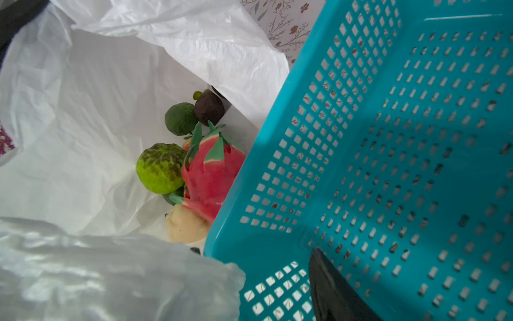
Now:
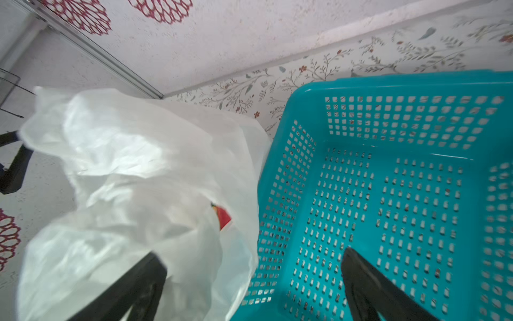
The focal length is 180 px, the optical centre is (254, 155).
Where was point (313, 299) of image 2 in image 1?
[353, 242]
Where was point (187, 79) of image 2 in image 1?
out of view
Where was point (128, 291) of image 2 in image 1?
on the gripper
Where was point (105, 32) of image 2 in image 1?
out of view
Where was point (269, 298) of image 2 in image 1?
[290, 230]
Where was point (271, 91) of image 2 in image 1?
out of view
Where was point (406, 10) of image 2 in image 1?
out of view
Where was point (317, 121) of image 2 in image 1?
out of view
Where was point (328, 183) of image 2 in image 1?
[410, 88]
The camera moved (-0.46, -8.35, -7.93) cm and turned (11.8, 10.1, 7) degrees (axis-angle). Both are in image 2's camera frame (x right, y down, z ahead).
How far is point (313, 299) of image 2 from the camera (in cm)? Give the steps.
Match in image 1: (353, 242)
Lens distortion: small, but non-square pixels can throw off triangulation
Depth by eye ≈ 25.8 cm
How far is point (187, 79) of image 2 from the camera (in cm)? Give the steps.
Match in image 1: out of view, so can't triangulate
Depth by eye ≈ 66.9 cm
